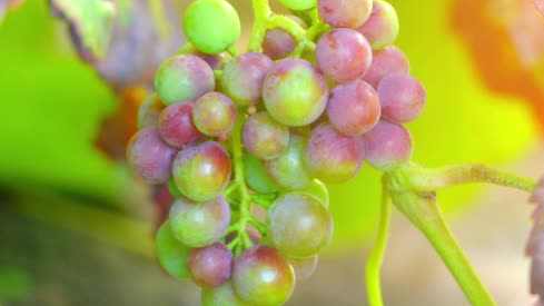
The depth of the green grape seen at 299,225 is 0.26 m.
Relative to the camera, the green vine stem seen at 454,177 sits at a depth of 0.28 m.
